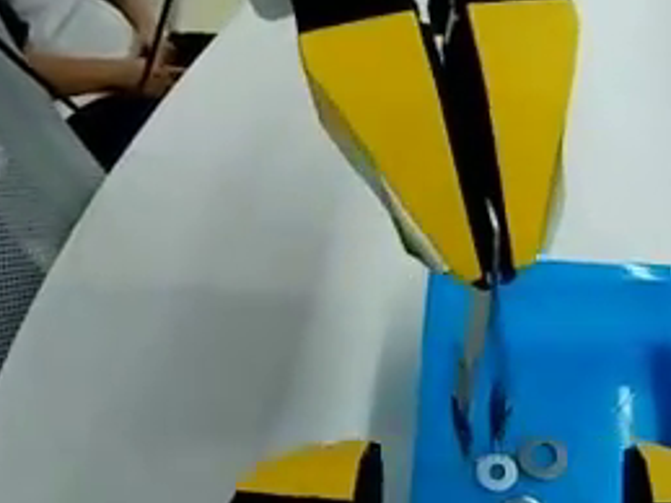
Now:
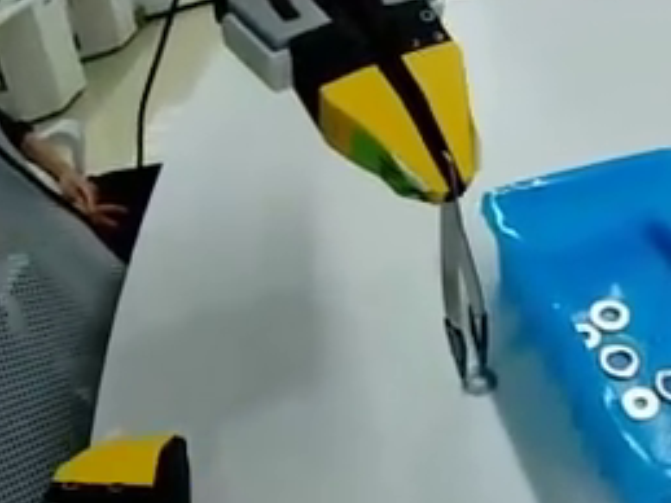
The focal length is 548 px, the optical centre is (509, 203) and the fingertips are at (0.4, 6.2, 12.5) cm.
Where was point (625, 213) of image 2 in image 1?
[631, 329]
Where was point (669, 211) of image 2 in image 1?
out of view
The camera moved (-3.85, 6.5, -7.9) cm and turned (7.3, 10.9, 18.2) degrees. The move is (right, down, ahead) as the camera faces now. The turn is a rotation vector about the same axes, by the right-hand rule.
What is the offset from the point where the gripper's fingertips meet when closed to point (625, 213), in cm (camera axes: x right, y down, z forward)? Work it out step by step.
Same point in image 1: (631, 329)
Lens distortion: small
With the camera's turn undone = (631, 329) rotated by (-7.3, -10.9, -18.2) degrees = (573, 370)
Disparity in y = 370 - 213 = 157 px
Pixels from centre = 370 - 203 = 167 px
Depth = (focal length × move down - pixels from centre × move ahead) / disparity = (548 × 6.5 - 167 × (-7.9)) / 157 = (3562 - (-1319.3)) / 157 = 4881.3 / 157 = 31.1 cm
Right of the camera = (x - centre x) × depth / focal length = (625 - 509) × 31.1 / 548 = 6.6 cm
Down from the camera = (y - centre y) × depth / focal length = (213 - 203) × 31.1 / 548 = 0.6 cm
From the fingertips = (right, down, depth) - fingertips = (6.6, 0.6, 31.1) - (0.4, 6.2, 12.5) = (6.2, -5.6, 18.6) cm
Between the fingers? no
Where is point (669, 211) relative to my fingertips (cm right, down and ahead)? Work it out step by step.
Same point in image 1: out of view, so can't triangulate
Depth by eye ≈ 31.2 cm
Right of the camera ≈ 9.4 cm
Down from the camera ≈ 0.5 cm
From the fingertips = (right, down, depth) - fingertips = (9.4, 0.5, 31.2) - (0.4, 6.2, 12.5) = (9.0, -5.7, 18.7) cm
Between the fingers? no
